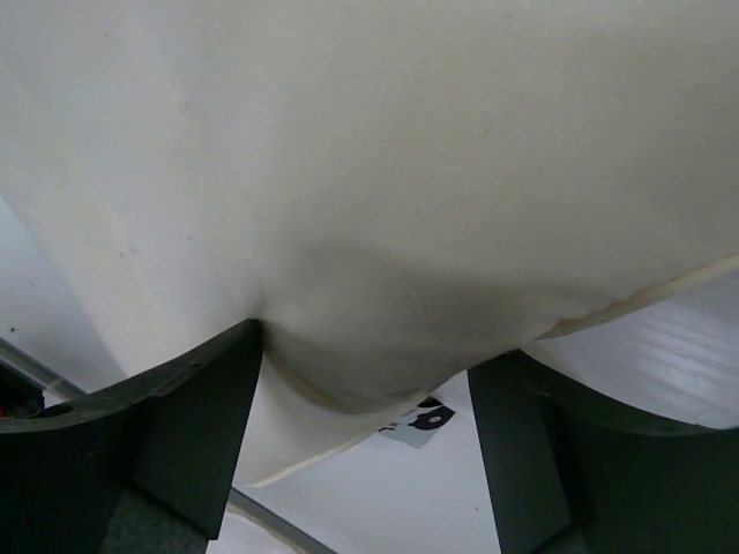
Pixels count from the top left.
Q1. From where the camera sits, does the pillow at <380, 150> lie nearer than the spot at <452, 399>?
A: No
B: Yes
A1. B

Q2. The pillow at <380, 150> and the spot at <493, 154>: distance in mm?
A2. 31 millimeters.

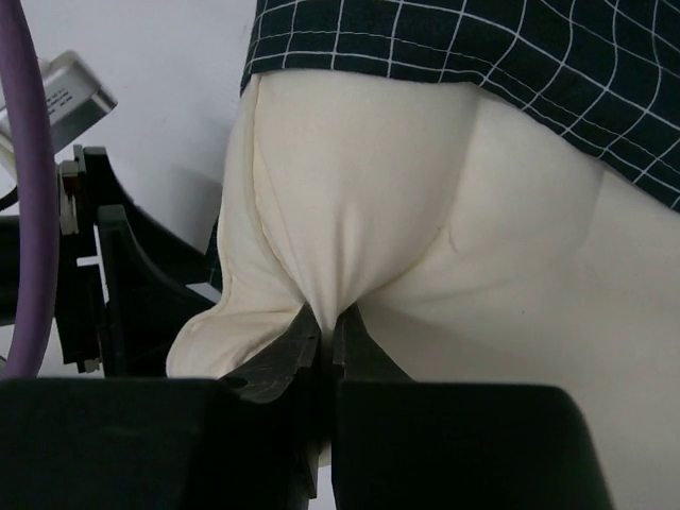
Q3. From where the camera sits, does the spot at <91, 44> lie nearer than the spot at <209, 409>?
A: No
B: Yes
A3. A

Q4. The spot at <162, 34> and the spot at <209, 409>: distance?
A: 377 millimeters
B: 687 millimeters
C: 207 millimeters
A4. A

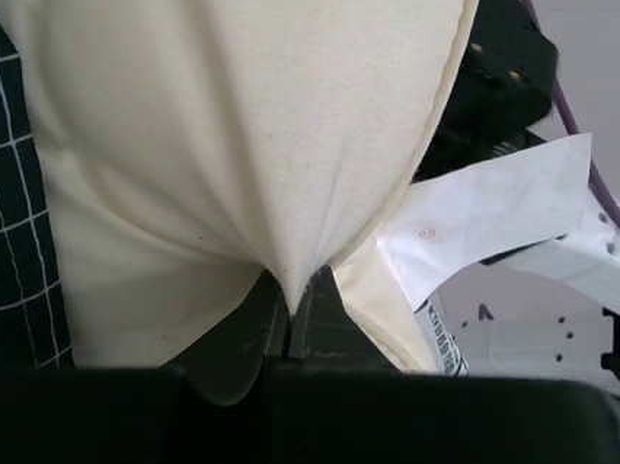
Q5. From where the camera sits, does the pillow at <246, 74> lie nearer than the spot at <571, 105>?
A: Yes
B: No
A5. A

Q6. The spot at <13, 61> and the pillowcase at <217, 61>: distance?
A: 208 millimeters
B: 108 millimeters
A6. B

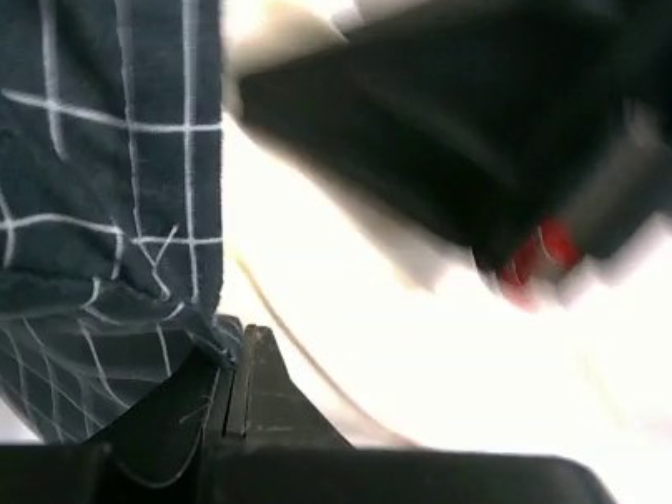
Q7. The spot at <449, 97> and the spot at <594, 250>: distance?
A: 48 millimeters
B: 96 millimeters
A7. A

